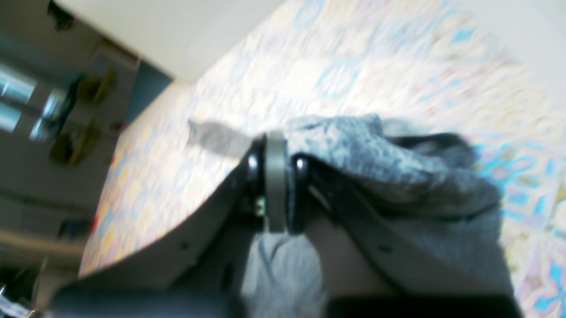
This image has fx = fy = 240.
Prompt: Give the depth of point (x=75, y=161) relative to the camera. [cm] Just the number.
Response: 290.8

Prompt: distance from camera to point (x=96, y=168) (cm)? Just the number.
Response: 301.4

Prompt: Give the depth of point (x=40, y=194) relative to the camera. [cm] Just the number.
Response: 266.9

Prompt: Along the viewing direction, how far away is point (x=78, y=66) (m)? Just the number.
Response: 3.079

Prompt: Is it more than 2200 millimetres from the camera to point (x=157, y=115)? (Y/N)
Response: N

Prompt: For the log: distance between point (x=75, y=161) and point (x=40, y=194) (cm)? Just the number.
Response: 47.8

